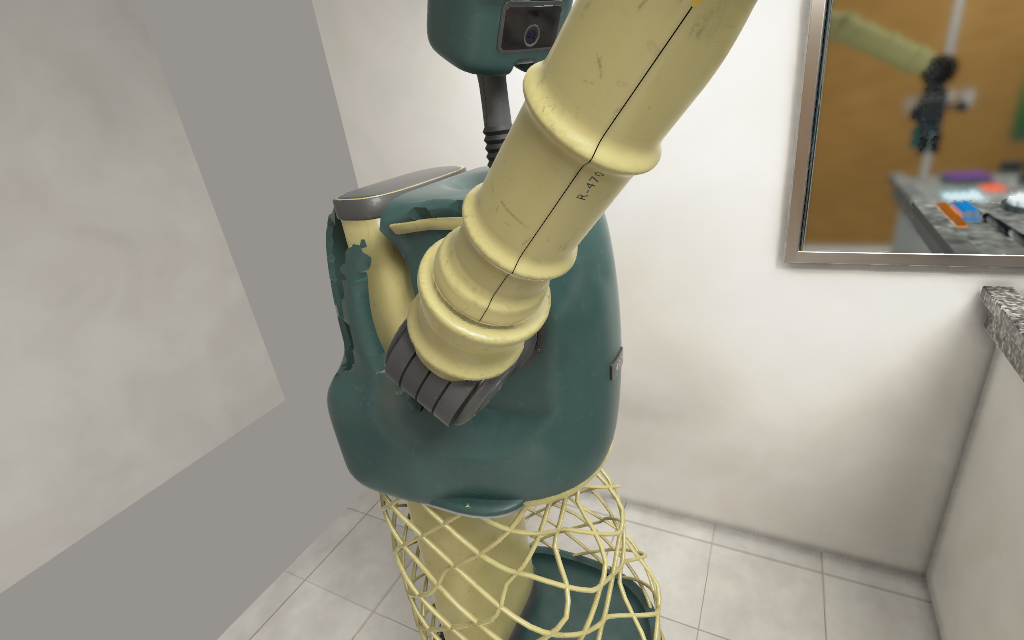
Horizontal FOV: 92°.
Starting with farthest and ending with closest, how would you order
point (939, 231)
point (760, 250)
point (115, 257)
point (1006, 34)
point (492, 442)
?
point (115, 257) → point (760, 250) → point (939, 231) → point (1006, 34) → point (492, 442)

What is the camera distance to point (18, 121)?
5.625ft

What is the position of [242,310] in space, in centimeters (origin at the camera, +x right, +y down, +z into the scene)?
(-135.8, -4.8, 250.1)

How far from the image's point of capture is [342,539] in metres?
1.798

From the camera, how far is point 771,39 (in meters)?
1.047

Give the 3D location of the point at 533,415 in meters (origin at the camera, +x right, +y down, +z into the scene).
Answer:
(0.031, 0.136, 0.707)

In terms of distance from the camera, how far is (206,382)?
2.369 metres

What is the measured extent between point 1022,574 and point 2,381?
9.338 ft

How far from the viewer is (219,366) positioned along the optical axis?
2.419 metres

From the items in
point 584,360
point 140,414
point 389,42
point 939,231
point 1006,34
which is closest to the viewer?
point 584,360

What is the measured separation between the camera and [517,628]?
1.158 meters

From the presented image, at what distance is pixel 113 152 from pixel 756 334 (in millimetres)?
2423

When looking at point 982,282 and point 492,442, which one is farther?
point 982,282

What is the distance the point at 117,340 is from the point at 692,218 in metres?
2.236

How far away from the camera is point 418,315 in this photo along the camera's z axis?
50.6 centimetres

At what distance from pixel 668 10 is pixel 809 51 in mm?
1005

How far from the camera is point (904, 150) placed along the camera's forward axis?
1.004 meters

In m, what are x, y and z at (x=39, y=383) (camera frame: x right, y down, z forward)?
(-1.733, 0.233, 1.822)

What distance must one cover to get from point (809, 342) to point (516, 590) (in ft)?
3.117

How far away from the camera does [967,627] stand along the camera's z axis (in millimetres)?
1110

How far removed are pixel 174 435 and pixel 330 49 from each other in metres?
1.823

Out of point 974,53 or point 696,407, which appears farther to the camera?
point 696,407

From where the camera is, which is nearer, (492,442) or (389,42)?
(492,442)
